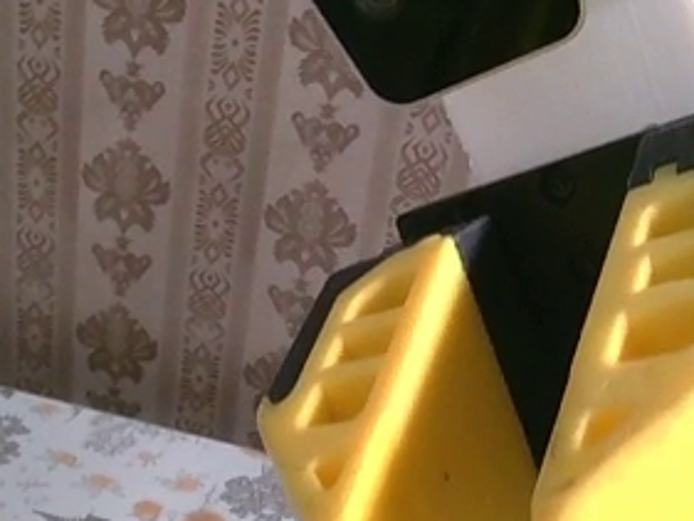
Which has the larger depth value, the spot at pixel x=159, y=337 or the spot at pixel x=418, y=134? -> The spot at pixel x=159, y=337 sits farther back.
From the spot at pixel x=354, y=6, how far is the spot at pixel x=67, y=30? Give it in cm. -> About 56.7 cm, straight-line.
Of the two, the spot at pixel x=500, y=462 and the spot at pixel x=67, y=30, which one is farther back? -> The spot at pixel x=67, y=30 is more distant.
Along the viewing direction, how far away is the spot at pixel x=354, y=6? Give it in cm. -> About 16.1 cm.
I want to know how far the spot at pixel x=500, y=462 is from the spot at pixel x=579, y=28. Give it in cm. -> Around 7.0 cm, point to point.
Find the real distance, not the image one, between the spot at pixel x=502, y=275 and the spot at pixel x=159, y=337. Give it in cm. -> Around 62.6 cm, point to point.
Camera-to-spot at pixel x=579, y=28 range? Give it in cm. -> Looks like 15.4 cm.
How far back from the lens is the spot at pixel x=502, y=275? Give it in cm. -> It's about 16.5 cm away.
